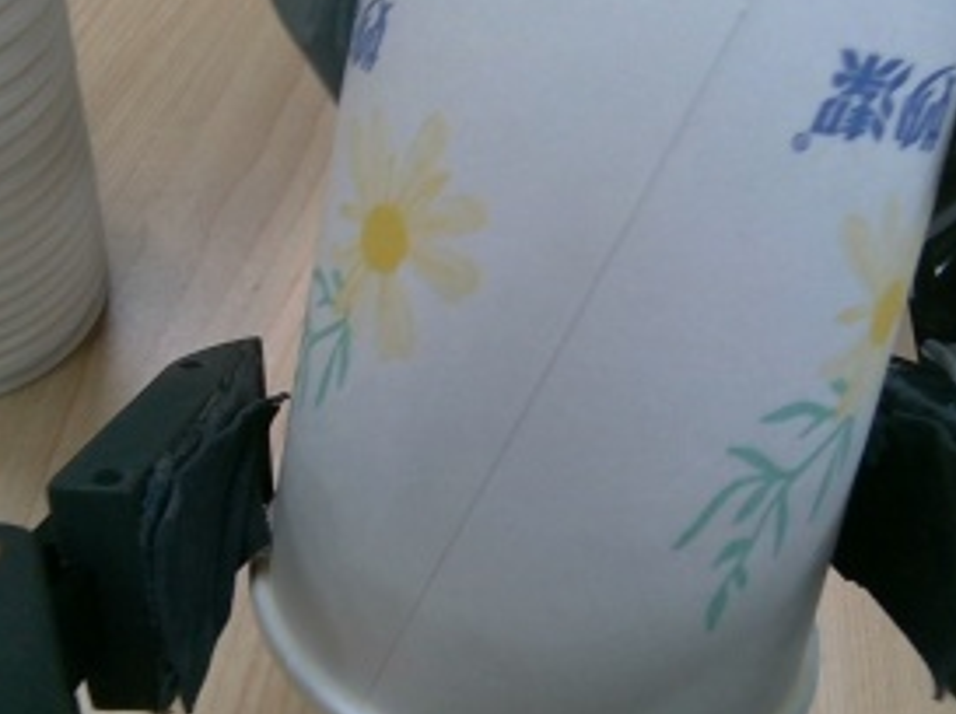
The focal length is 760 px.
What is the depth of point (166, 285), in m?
0.201
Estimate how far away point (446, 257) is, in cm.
6.4
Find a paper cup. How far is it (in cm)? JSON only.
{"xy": [642, 141], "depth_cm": 5.7}
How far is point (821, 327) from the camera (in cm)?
6.3
